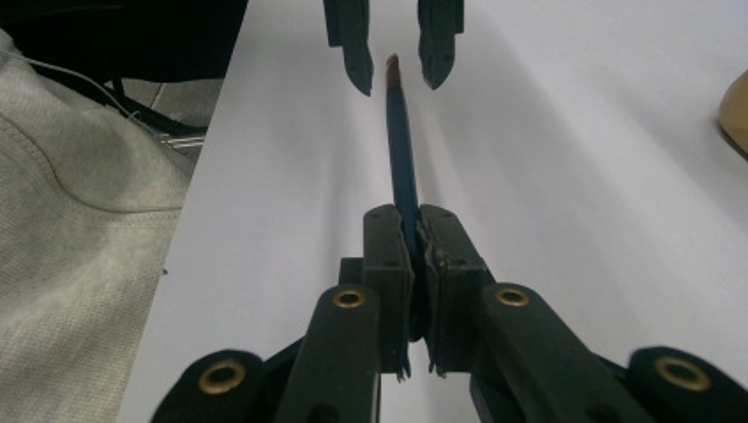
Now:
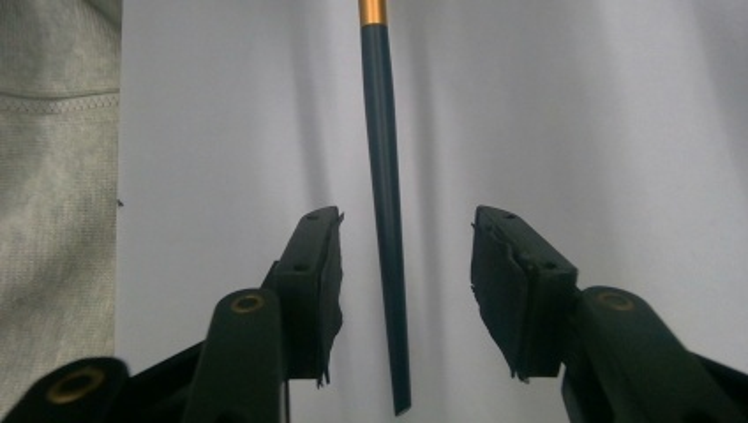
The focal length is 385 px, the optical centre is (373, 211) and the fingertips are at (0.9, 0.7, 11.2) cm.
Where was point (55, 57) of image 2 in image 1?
[135, 186]
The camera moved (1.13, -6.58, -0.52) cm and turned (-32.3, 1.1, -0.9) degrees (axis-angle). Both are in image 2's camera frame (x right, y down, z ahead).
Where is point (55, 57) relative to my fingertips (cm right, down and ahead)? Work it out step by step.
Match in image 1: (135, 186)
Lens distortion: small
With the camera's turn undone = (135, 186) rotated by (32.3, -1.1, 0.9) degrees = (68, -77)
Shift in y = -77 - 57 = -134 px
Pixels from centre = -77 - 211 = -288 px
Depth = (focal length * move down - pixels from centre * move ahead) / shift = (385 * (-6.58) - (-288) * (-0.52)) / (-134) = (-2533.3 - 149.76) / (-134) = -2683.06 / (-134) = 20.0 cm
Right of the camera ≈ -16.7 cm
Down from the camera ≈ -8.1 cm
From the fingertips = (right, down, depth) - fingertips = (-16.7, -8.1, 20.0) - (0.9, 0.7, 11.2) = (-17.6, -8.8, 8.8) cm
Would the fingertips close on that exact spot? no
